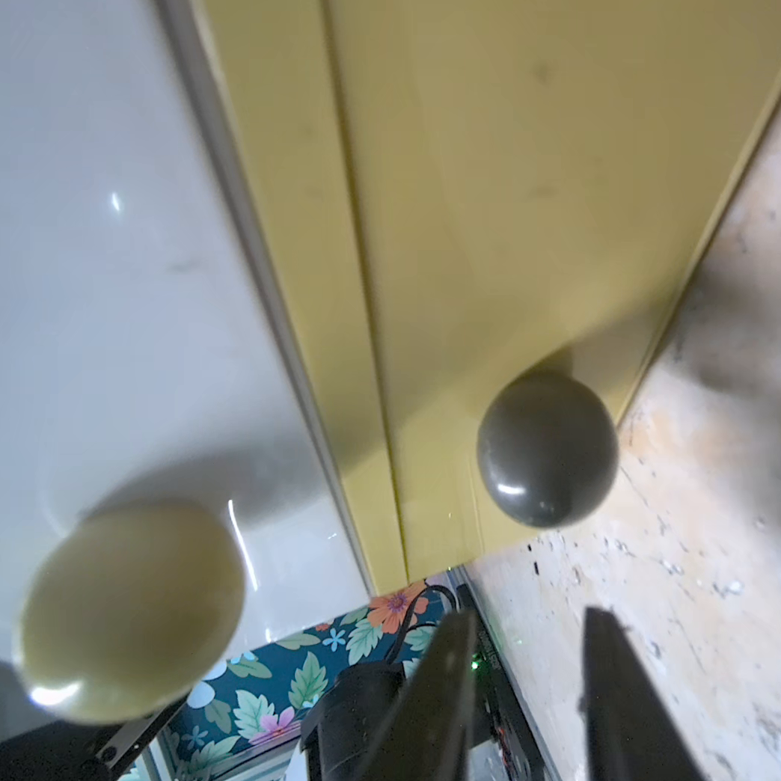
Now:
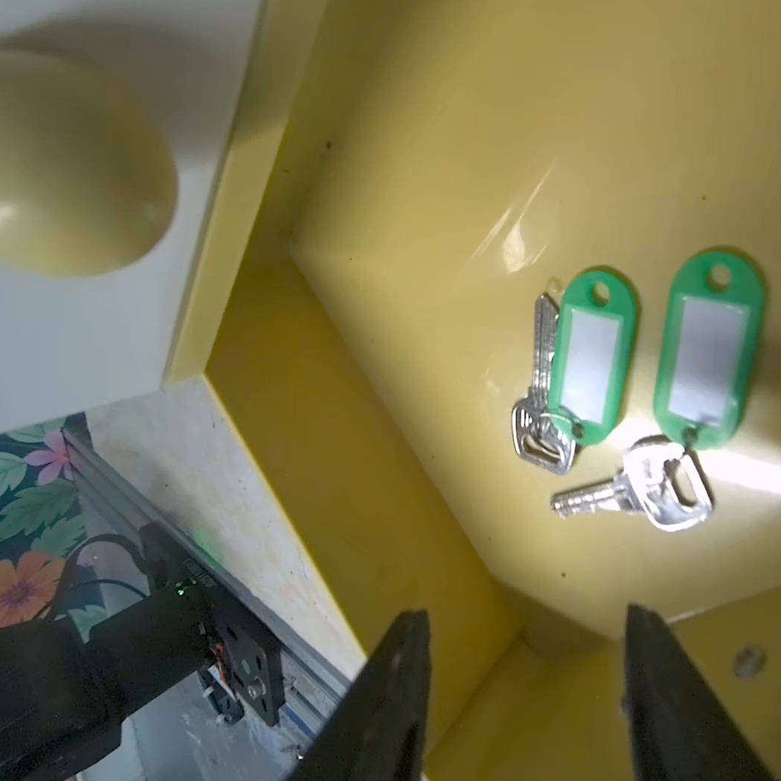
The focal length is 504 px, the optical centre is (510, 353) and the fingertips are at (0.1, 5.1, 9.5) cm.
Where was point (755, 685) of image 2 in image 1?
out of view
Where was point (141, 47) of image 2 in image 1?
[205, 466]
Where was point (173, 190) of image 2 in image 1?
[240, 567]
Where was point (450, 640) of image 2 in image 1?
out of view
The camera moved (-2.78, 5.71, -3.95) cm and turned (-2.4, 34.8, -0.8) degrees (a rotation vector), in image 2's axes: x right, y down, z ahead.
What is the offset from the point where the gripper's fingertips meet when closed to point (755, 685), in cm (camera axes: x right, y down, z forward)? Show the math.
Same point in image 1: out of view, so can't triangulate
Estimated depth ≈ 10.8 cm
Right of the camera ≈ 5.2 cm
Down from the camera ≈ 6.7 cm
Offset = (right, down, depth) - fingertips = (5.2, 6.7, 10.8) - (0.1, 5.1, 9.5) = (5.1, 1.6, 1.3) cm
Between the fingers? no
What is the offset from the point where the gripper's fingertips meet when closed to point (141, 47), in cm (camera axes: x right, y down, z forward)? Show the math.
Same point in image 1: (205, 466)
Lens distortion: small
With the camera's turn undone = (205, 466) rotated by (2.4, -34.8, 0.8) degrees = (-610, 541)
Disparity in x = -610 - 141 = -751 px
Pixels from centre = -610 - 510 = -1120 px
Depth = (focal length · move right - pixels from centre · move ahead) / disparity = (504 · (-2.78) - (-1120) · (-3.95)) / (-751) = (-1401.12 - 4424) / (-751) = -5825.12 / (-751) = 7.8 cm
Right of the camera ≈ -5.7 cm
Down from the camera ≈ -4.4 cm
Offset = (right, down, depth) - fingertips = (-5.7, -4.4, 7.8) - (0.1, 5.1, 9.5) = (-5.8, -9.5, -1.7) cm
Between the fingers? no
